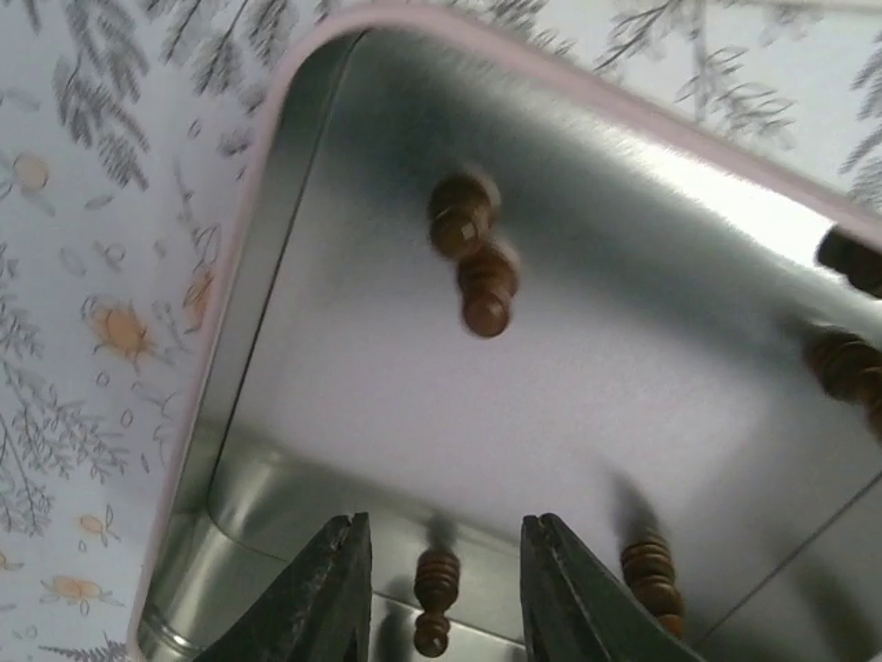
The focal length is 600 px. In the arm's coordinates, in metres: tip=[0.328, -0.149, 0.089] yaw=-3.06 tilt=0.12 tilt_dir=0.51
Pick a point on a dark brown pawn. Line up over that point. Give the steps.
Dark brown pawn: at (845, 362)
Where the gripper would land: (472, 321)
Gap right in the picture ≈ 0.094 m
Gap up in the picture ≈ -0.004 m
Picture right, in the arm's axes = (cos(yaw), sin(yaw)) = (cos(-3.06), sin(-3.06)) = (-0.997, -0.082)
Picture up, in the arm's axes = (-sin(yaw), cos(yaw)) = (0.082, -0.997)
Move = gap right · picture right + gap up · picture up = 0.094 · (-0.997, -0.082) + (-0.004) · (0.082, -0.997) = (-0.094, -0.004) m
Goal = tip + move = (0.328, -0.149) + (-0.094, -0.004) = (0.234, -0.153) m
Length of the move = √((-0.094)² + (-0.004)²) = 0.094 m
Lined up before the move (within 0.02 m)? 0.094 ≥ 0.02, so no
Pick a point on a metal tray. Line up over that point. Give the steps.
Metal tray: at (638, 417)
Where the gripper would land: (472, 321)
Gap right in the picture ≈ 0.049 m
Gap up in the picture ≈ -0.030 m
Picture right, in the arm's axes = (cos(yaw), sin(yaw)) = (cos(-3.06), sin(-3.06)) = (-0.997, -0.082)
Picture up, in the arm's axes = (-sin(yaw), cos(yaw)) = (0.082, -0.997)
Move = gap right · picture right + gap up · picture up = 0.049 · (-0.997, -0.082) + (-0.030) · (0.082, -0.997) = (-0.051, 0.026) m
Goal = tip + move = (0.328, -0.149) + (-0.051, 0.026) = (0.277, -0.123) m
Length of the move = √((-0.051)² + 0.026²) = 0.057 m
Lined up before the move (within 0.02 m)? 0.057 ≥ 0.02, so no
